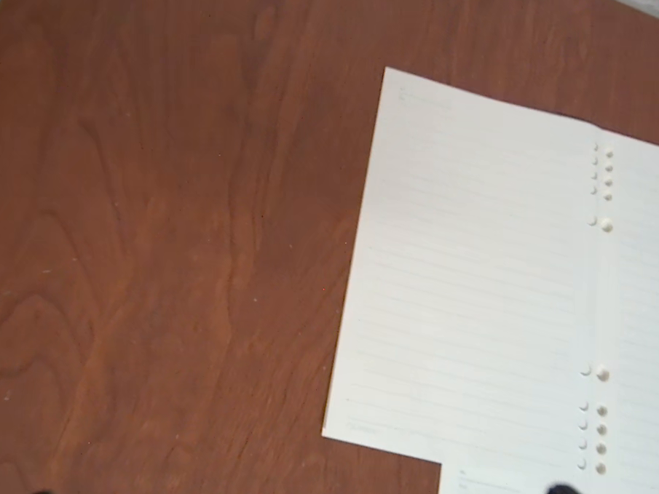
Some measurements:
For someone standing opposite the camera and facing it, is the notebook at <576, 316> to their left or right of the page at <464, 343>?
left
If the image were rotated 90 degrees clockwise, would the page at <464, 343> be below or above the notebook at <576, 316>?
above
